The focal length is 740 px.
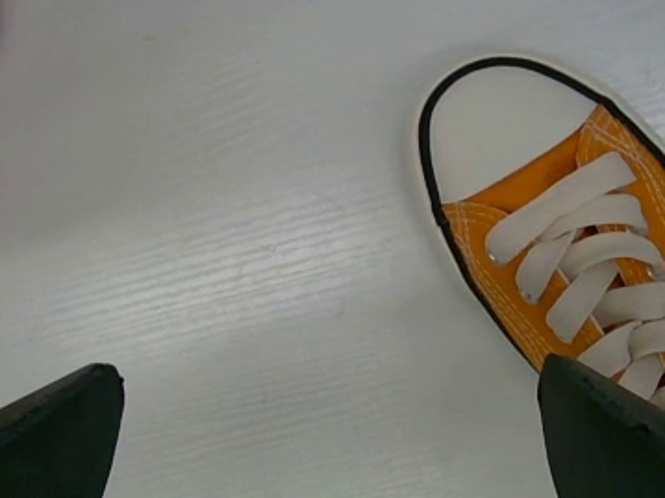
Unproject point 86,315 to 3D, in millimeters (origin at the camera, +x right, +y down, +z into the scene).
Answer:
(-113, 31, 338)

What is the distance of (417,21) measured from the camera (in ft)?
0.984

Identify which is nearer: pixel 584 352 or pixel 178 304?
pixel 584 352

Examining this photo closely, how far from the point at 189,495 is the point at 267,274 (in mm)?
107

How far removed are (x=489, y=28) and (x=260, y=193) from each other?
116 mm

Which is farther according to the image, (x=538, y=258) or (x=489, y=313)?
(x=489, y=313)

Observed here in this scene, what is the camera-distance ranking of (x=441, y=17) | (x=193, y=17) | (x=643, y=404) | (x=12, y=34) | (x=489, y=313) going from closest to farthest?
(x=643, y=404) < (x=489, y=313) < (x=441, y=17) < (x=193, y=17) < (x=12, y=34)

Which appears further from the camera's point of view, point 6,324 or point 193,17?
point 6,324

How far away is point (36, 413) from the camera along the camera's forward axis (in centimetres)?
11.2

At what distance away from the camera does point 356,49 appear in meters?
0.306

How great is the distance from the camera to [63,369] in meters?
0.341

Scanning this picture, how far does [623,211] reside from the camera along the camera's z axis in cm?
23.4

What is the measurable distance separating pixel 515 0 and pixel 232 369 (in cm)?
19.3

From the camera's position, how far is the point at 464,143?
25.4 centimetres

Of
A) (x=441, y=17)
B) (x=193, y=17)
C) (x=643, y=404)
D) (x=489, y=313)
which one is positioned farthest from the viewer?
(x=193, y=17)

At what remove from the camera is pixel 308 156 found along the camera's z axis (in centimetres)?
31.2

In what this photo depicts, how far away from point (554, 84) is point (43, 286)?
24.1 centimetres

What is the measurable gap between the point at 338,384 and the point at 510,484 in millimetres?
82

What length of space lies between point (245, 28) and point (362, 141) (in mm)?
71

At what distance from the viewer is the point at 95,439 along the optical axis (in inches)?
5.29

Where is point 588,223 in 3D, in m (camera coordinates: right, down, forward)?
(0.082, -0.008, 0.233)

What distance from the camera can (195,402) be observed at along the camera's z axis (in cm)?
32.6

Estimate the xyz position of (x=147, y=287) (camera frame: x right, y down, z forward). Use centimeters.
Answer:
(-8.3, 1.8, 33.0)
